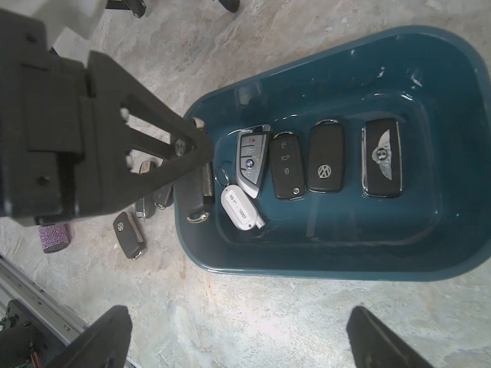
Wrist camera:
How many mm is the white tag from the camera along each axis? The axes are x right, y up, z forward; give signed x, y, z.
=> (2, -28, 261)
